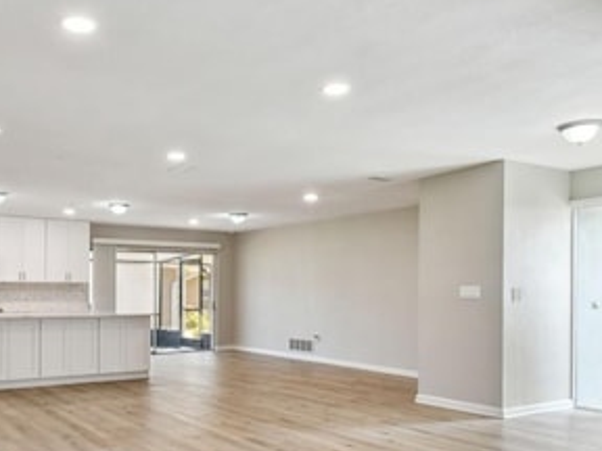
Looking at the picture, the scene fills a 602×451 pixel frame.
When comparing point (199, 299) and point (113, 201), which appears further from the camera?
point (199, 299)

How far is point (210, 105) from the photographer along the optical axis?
4.30 metres

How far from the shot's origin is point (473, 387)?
251 inches

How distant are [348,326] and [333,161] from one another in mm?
4647

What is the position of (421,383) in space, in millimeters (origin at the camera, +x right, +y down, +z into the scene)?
(1297, 1790, 6886)

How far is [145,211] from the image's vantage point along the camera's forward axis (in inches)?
374

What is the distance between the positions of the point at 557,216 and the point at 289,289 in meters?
5.58

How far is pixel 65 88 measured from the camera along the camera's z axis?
3.79 m

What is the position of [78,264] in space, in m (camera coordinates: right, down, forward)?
(-3.90, 0.67, 9.99)

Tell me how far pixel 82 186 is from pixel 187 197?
1537 mm

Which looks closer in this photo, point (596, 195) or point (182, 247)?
point (596, 195)

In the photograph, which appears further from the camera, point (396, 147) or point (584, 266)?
point (584, 266)

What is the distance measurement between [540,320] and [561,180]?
1520 mm

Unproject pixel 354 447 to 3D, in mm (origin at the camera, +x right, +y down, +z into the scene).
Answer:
(401, 1772, 4730)

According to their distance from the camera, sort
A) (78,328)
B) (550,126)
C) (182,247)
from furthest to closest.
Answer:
(182,247) > (78,328) > (550,126)

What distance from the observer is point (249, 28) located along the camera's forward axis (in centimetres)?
311

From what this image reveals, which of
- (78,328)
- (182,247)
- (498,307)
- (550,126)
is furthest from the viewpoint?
(182,247)

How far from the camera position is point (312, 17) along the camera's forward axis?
3.04 meters

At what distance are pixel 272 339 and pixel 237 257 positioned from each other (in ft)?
6.71

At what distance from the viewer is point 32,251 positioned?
31.3ft

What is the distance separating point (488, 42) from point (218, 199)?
17.9 feet

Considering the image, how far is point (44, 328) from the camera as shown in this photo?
23.4 feet

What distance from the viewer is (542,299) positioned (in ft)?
21.7
